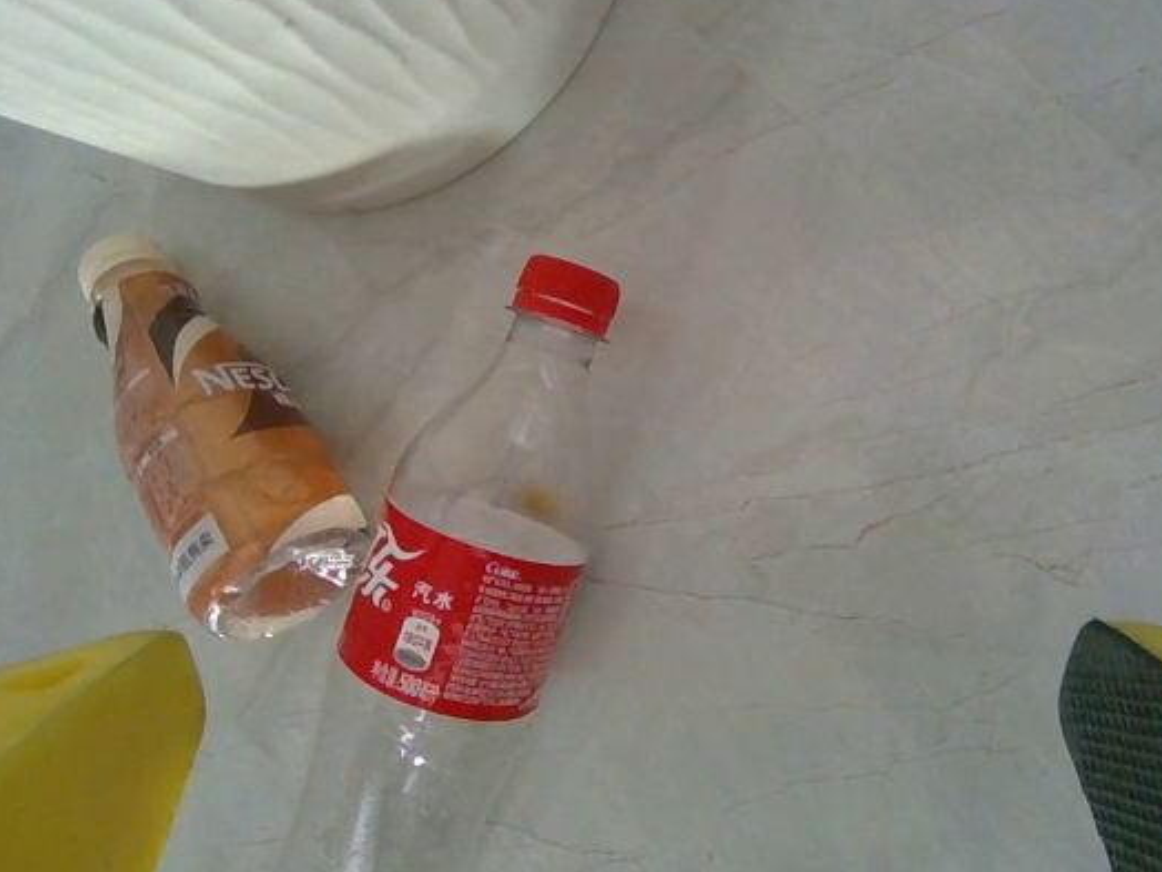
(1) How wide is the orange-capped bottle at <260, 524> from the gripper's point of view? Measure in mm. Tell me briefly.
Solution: About 58mm across.
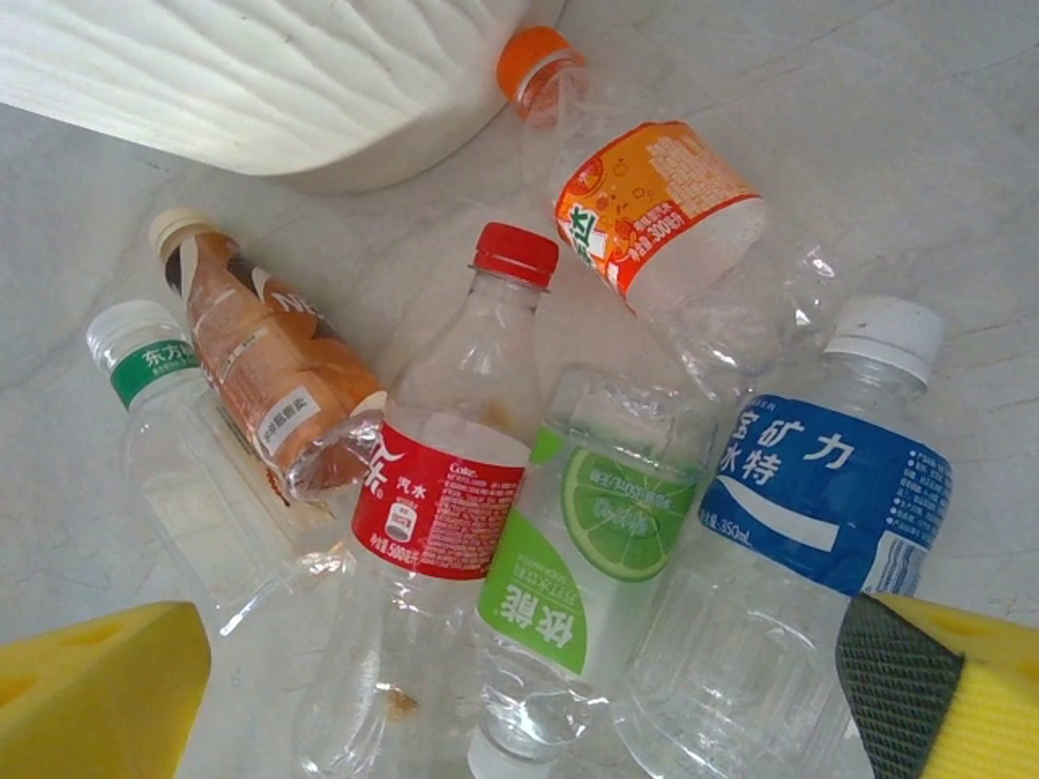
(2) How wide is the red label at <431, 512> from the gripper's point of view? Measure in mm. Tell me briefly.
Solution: About 53mm across.
